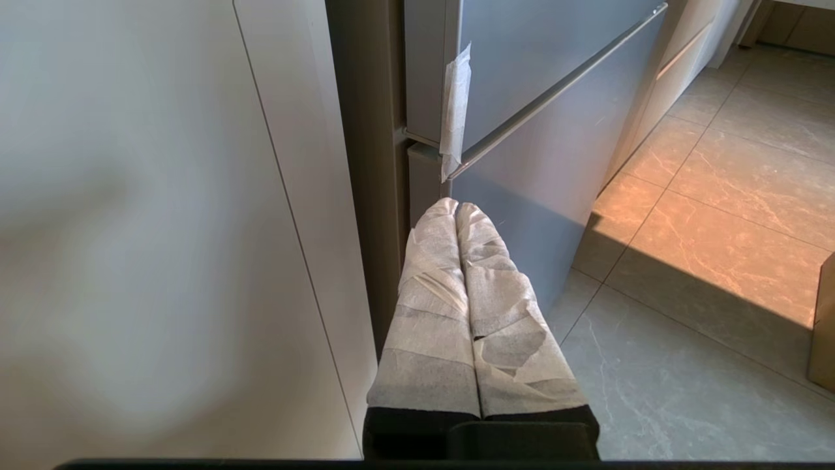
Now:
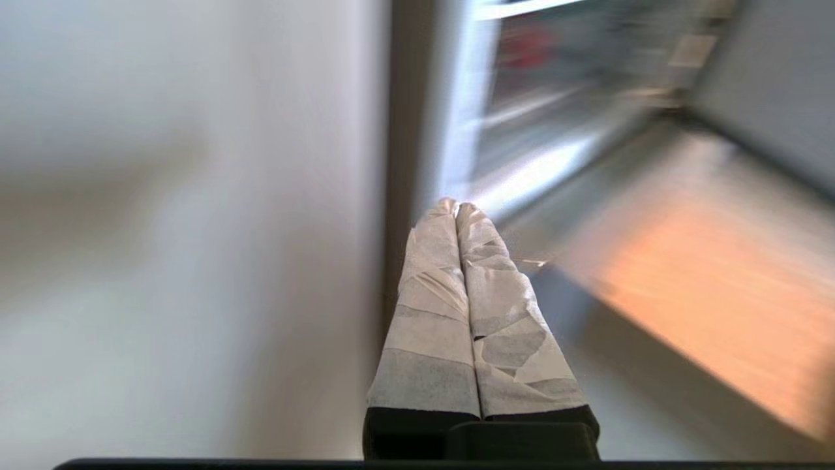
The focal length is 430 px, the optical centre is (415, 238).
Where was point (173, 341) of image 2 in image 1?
[135, 165]
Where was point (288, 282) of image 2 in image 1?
[255, 120]
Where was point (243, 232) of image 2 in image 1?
[196, 35]
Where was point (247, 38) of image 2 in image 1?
out of view
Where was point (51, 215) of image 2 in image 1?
out of view
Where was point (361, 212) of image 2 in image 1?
[326, 46]
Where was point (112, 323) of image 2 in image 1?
[59, 120]
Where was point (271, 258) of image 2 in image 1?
[232, 80]
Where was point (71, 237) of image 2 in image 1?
out of view
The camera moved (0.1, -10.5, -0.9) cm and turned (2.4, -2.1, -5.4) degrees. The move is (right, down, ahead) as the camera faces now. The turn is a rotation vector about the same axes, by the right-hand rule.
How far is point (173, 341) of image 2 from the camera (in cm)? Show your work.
Same point in image 1: (135, 165)
Lens distortion: small
With the camera's turn undone = (135, 165) rotated by (-2.4, 2.1, 5.4) degrees = (166, 160)
Shift in y = 160 − 341 = -181 px
Pixels from centre = 160 − 238 = -78 px
Depth = (focal length × move down − pixels from centre × move ahead) ÷ shift = (430 × (-10.5) − (-78) × (-0.9)) ÷ (-181) = (-4515 − 70.2) ÷ (-181) = -4585.2 ÷ (-181) = 25.3 cm
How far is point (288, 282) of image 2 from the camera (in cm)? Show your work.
Same point in image 1: (255, 120)
Lens distortion: small
With the camera's turn undone = (255, 120) rotated by (-2.4, 2.1, 5.4) degrees = (285, 127)
Shift in y = 127 − 282 = -155 px
Pixels from centre = 127 − 238 = -111 px
Depth = (focal length × move down − pixels from centre × move ahead) ÷ shift = (430 × (-10.5) − (-111) × (-0.9)) ÷ (-155) = (-4515 − 99.9) ÷ (-155) = -4614.9 ÷ (-155) = 29.8 cm
